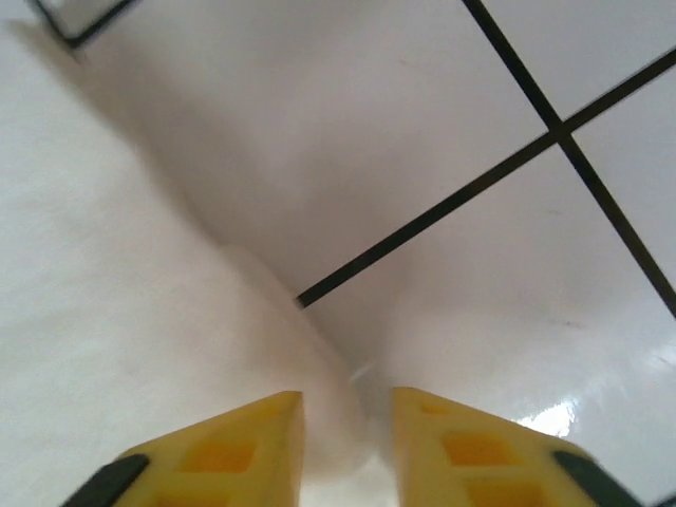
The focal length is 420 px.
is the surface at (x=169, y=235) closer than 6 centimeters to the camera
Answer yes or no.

no

